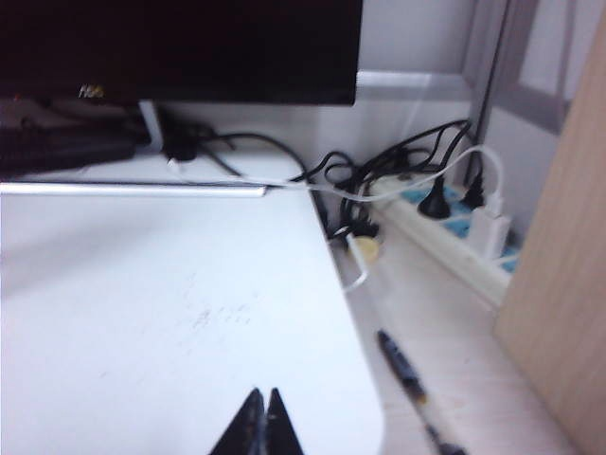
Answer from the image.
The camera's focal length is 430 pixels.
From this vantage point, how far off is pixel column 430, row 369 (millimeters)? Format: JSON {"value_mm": 336}
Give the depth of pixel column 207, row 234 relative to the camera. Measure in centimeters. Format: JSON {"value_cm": 37.9}
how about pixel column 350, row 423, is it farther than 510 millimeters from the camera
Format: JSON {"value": false}
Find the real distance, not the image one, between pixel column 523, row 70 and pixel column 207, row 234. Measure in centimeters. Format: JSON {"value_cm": 44.3}
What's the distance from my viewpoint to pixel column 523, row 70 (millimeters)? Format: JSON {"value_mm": 543}
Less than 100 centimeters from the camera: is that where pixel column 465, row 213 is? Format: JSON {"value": true}
